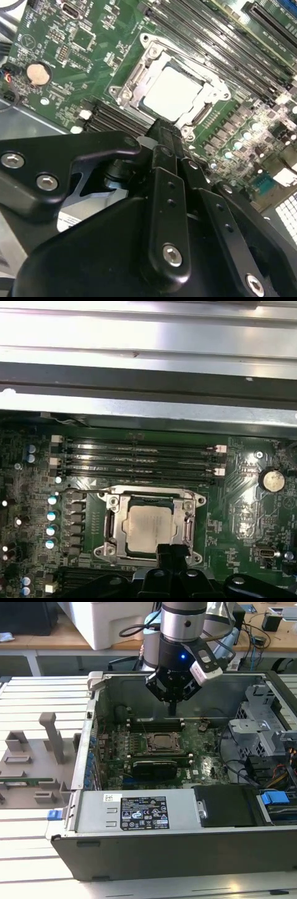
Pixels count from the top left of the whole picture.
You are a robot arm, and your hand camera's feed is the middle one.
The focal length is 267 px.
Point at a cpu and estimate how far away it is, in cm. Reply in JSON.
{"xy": [147, 529], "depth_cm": 24.8}
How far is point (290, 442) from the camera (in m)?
0.253
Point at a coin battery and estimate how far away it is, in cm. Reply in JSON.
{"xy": [273, 481], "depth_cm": 24.9}
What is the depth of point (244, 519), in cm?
25.5
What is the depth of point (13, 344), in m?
0.271
